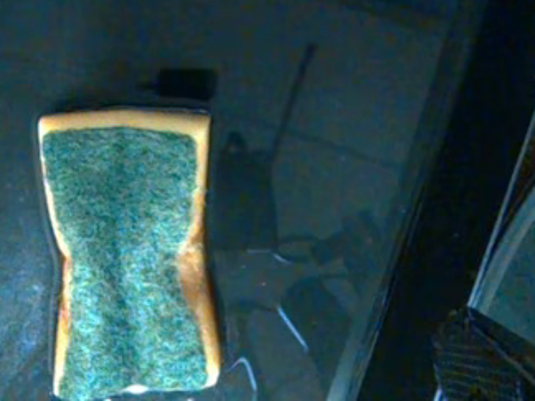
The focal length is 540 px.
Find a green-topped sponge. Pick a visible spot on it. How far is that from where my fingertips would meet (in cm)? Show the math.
Where the fingertips would meet: pixel (213, 334), depth ≈ 9.5 cm
Green-topped sponge: pixel (131, 251), depth ≈ 16.6 cm
Ahead = object depth − fingertip depth = 16.6 − 9.5 = 7.1 cm
Right of the fingertips ≈ -2.6 cm
Down from the fingertips ≈ -0.1 cm
Total distance = √(ahead² + right² + down²) = √(7.1² + (-2.6)² + (-0.1)²) = 7.6 cm
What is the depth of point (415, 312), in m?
0.187
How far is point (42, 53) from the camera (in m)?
0.185
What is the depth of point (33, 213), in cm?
18.9
